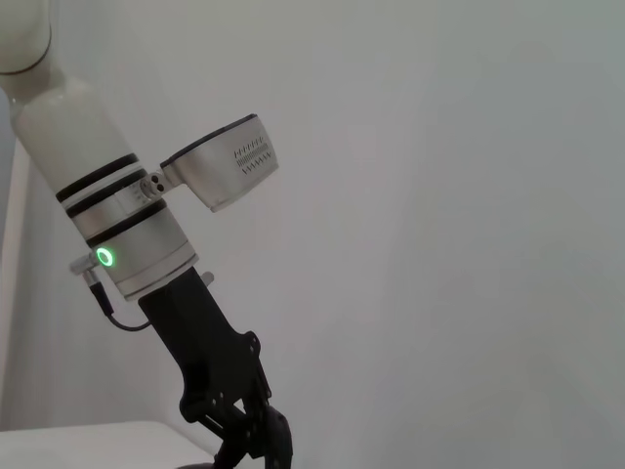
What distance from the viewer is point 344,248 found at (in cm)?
61.8

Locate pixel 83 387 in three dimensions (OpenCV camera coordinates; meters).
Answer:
(-0.416, 0.267, 1.054)

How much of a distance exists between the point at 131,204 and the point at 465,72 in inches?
12.20

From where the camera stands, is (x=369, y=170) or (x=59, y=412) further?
(x=59, y=412)

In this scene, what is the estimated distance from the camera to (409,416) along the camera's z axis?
1.757 ft

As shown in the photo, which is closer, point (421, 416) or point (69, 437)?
point (421, 416)

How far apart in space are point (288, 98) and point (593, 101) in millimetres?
360

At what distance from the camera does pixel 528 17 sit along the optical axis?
19.40 inches

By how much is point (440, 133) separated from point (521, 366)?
0.217 m

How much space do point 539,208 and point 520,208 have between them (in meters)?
0.015

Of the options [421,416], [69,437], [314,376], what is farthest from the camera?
[69,437]

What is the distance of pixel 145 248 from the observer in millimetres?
432

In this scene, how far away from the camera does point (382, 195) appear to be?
1.924 ft

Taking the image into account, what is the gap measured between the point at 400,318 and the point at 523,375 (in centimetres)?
12.8

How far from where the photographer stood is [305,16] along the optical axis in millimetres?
697

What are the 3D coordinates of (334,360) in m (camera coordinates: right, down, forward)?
(0.016, 0.129, 0.614)

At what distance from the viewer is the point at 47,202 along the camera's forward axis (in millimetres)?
1259

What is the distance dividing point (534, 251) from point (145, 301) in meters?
0.302

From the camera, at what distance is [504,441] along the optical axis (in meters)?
0.467

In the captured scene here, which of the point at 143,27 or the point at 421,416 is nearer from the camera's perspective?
the point at 421,416

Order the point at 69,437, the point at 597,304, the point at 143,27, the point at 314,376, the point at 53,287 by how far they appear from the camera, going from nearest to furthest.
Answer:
the point at 597,304 → the point at 314,376 → the point at 69,437 → the point at 143,27 → the point at 53,287

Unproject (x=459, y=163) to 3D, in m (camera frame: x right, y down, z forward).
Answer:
(0.124, -0.064, 0.524)

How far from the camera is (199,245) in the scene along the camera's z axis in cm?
82.6
